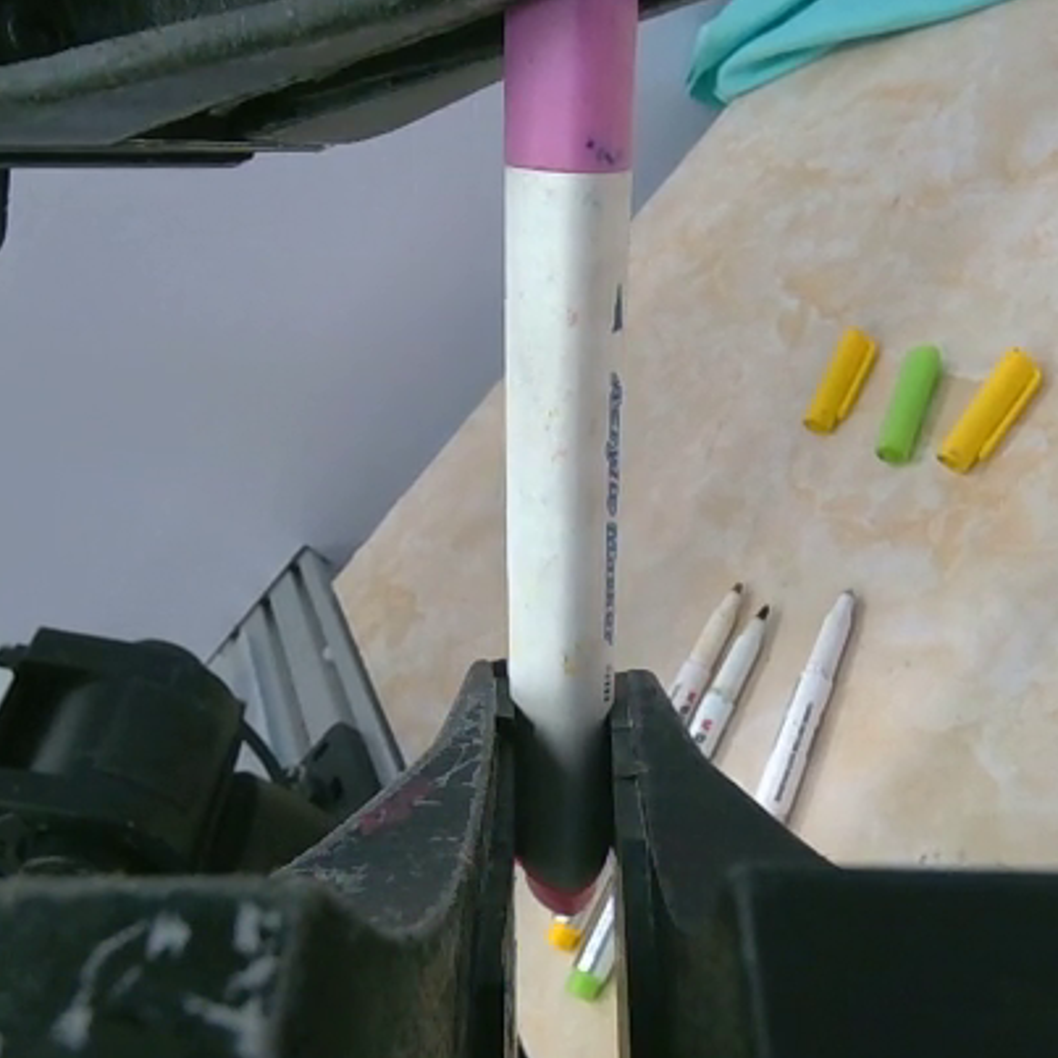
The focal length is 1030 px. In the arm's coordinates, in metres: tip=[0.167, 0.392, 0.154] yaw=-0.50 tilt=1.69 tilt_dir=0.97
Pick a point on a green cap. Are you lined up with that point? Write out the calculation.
Green cap: at (917, 374)
Where the gripper would land if lowered vertically: (1012, 1031)
Error right in the picture ≈ 0.041 m (measured in the arm's xy plane; from this camera angle, the point appears left of the landing spot)
Error up in the picture ≈ 0.201 m
Picture right, in the arm's axes = (cos(yaw), sin(yaw)) = (cos(-0.50), sin(-0.50)) = (0.878, -0.479)
Picture up, in the arm's axes = (-sin(yaw), cos(yaw)) = (0.479, 0.878)
Move = error right × picture right + error up × picture up = 0.041 × (0.878, -0.479) + 0.201 × (0.479, 0.878) = (0.132, 0.157) m
New position = tip + move = (0.167, 0.392) + (0.132, 0.157) = (0.299, 0.549) m
Distance to move = √(0.132² + 0.157²) = 0.205 m
Lined up (within 0.02 m)? 0.205 ≥ 0.02, so no
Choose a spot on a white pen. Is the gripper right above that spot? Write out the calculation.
White pen: at (778, 767)
Where the gripper would land if lowered vertically: (1012, 1031)
Error right in the picture ≈ -0.040 m
Error up in the picture ≈ 0.083 m
Picture right, in the arm's axes = (cos(yaw), sin(yaw)) = (cos(-0.50), sin(-0.50)) = (0.878, -0.479)
Picture up, in the arm's axes = (-sin(yaw), cos(yaw)) = (0.479, 0.878)
Move = error right × picture right + error up × picture up = -0.040 × (0.878, -0.479) + 0.083 × (0.479, 0.878) = (0.005, 0.092) m
New position = tip + move = (0.167, 0.392) + (0.005, 0.092) = (0.172, 0.484) m
Distance to move = √(0.005² + 0.092²) = 0.092 m
Lined up (within 0.02 m)? 0.092 ≥ 0.02, so no
